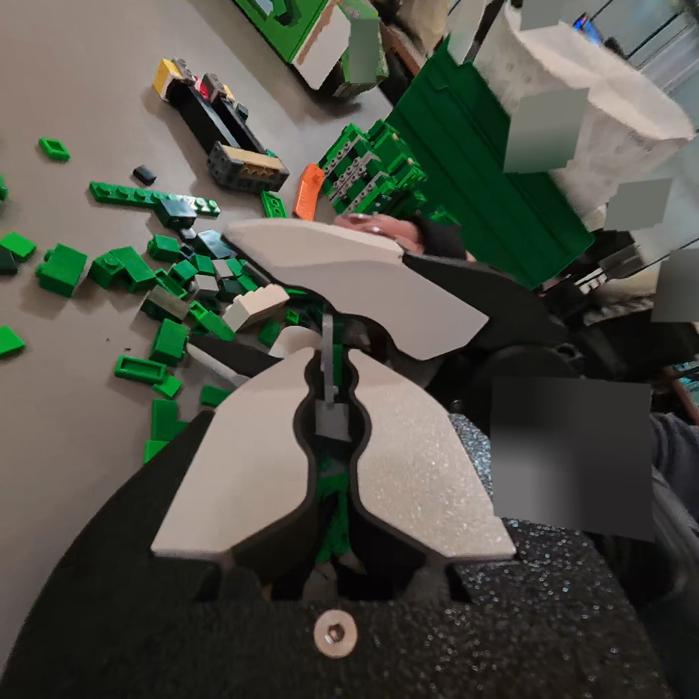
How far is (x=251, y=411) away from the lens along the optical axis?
9.4 centimetres

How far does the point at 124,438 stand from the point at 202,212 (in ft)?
0.440

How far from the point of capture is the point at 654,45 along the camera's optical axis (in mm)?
5128

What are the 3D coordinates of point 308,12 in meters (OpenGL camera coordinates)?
(-0.043, 0.328, -0.393)

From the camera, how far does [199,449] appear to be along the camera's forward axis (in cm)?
8.1

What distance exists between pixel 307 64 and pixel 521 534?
483 millimetres

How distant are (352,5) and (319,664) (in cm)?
56.9

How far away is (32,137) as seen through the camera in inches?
6.13

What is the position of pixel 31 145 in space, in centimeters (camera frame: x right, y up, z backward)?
(-13.2, 8.3, -15.3)

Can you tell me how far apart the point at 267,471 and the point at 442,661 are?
0.045 meters

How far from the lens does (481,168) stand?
45.4cm

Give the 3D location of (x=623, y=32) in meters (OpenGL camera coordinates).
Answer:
(3.454, 3.964, -5.228)

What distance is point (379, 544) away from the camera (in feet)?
0.222

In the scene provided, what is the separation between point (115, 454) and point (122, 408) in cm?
1.7

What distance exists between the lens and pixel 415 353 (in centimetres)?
13.6

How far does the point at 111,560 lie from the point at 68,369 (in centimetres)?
8.7

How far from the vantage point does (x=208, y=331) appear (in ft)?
0.516

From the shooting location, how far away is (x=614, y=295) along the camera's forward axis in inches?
96.43
